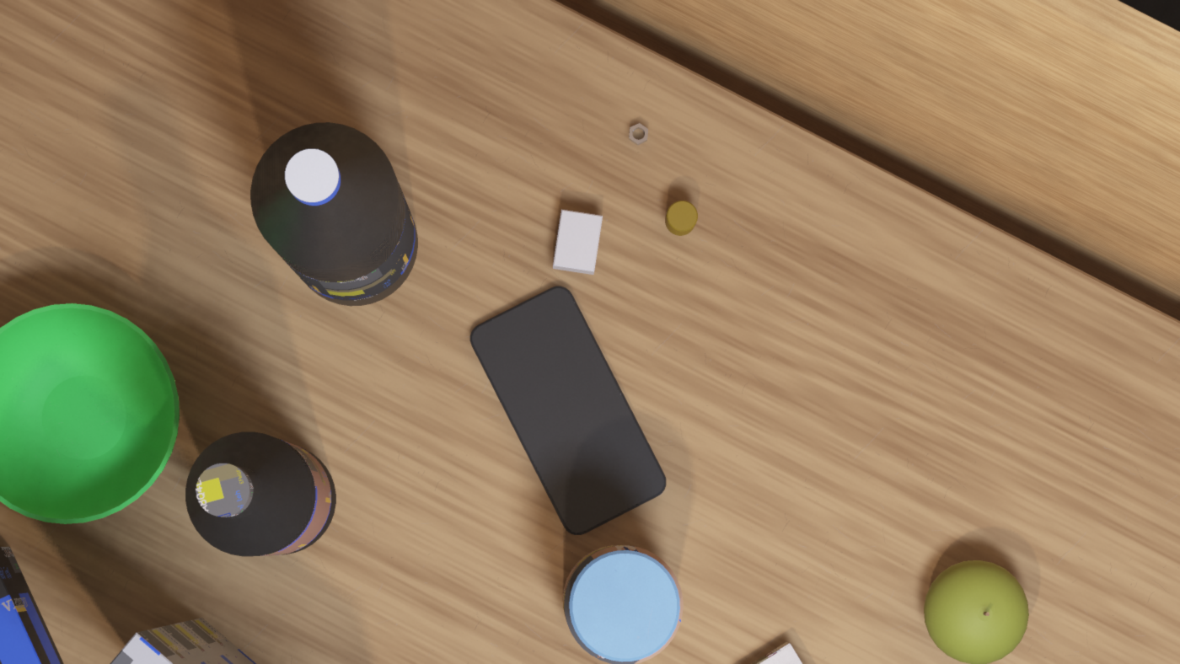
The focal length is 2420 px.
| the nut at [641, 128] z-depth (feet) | 5.5 |
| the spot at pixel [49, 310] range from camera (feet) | 5.3 |
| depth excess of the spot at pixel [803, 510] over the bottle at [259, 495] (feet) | 0.9 |
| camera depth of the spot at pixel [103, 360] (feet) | 5.4 |
